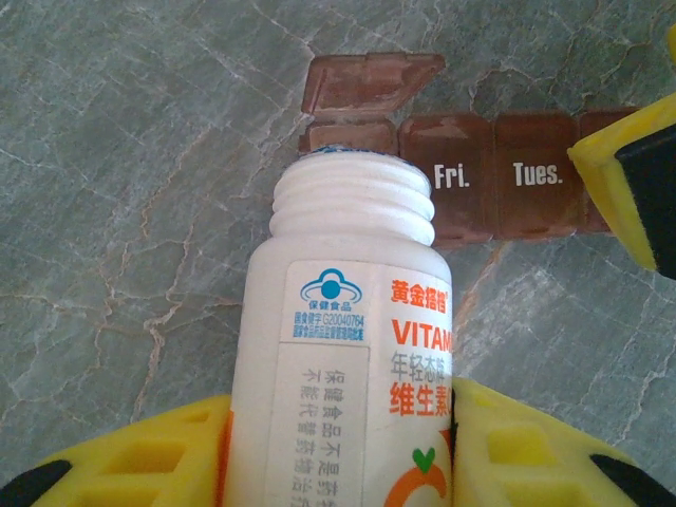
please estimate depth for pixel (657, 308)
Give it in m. about 0.161 m
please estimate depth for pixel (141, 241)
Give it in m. about 0.134 m
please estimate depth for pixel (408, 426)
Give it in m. about 0.065 m
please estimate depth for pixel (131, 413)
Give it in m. about 0.136 m
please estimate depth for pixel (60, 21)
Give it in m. about 0.127 m
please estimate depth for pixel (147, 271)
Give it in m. about 0.135 m
